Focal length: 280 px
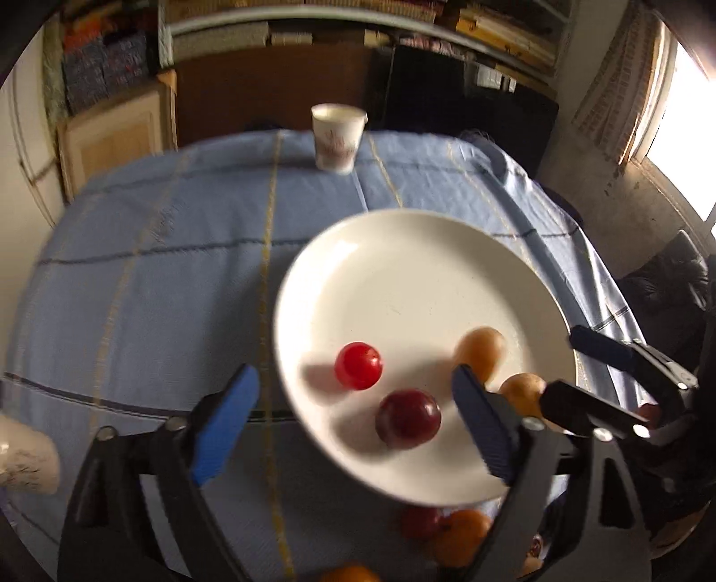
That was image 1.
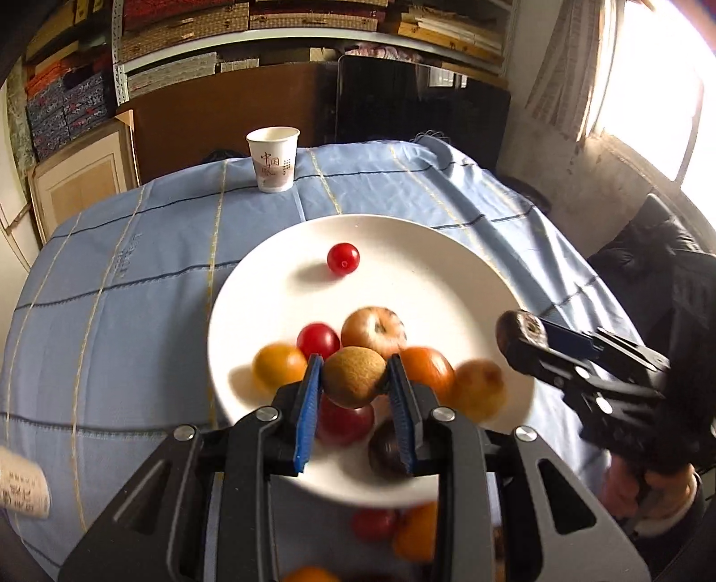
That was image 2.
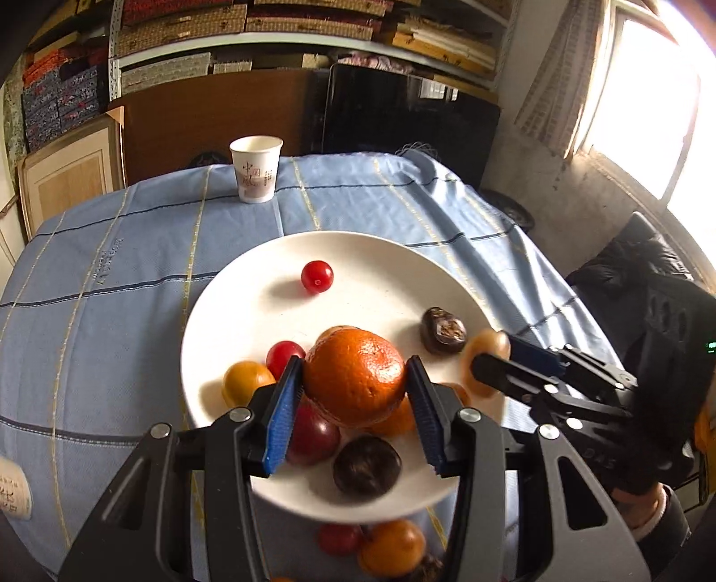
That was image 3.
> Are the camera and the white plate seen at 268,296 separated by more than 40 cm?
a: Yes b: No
b
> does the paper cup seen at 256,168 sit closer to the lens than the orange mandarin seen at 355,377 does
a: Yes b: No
b
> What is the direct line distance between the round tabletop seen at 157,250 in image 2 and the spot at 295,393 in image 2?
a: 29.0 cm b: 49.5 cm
a
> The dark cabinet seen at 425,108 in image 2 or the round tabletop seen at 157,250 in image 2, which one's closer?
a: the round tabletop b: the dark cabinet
a
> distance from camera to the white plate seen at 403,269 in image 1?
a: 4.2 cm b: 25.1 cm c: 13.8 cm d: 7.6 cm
b
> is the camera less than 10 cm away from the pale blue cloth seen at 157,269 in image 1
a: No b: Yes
a
